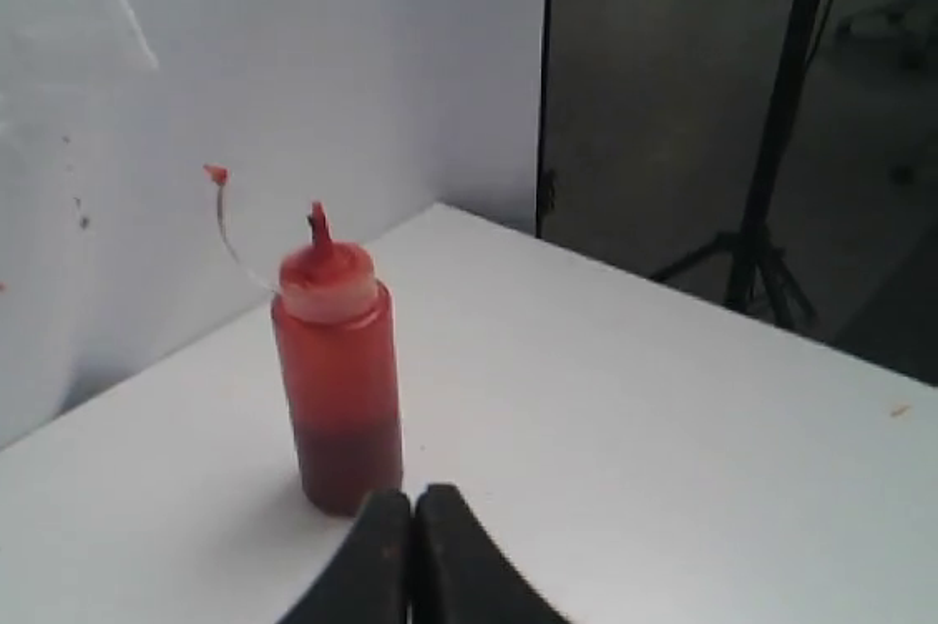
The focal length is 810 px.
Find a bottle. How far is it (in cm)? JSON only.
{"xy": [336, 389], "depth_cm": 43.4}
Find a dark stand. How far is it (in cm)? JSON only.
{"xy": [779, 151], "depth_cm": 137.9}
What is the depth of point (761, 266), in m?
1.441
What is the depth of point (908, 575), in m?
0.466
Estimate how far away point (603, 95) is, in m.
2.868
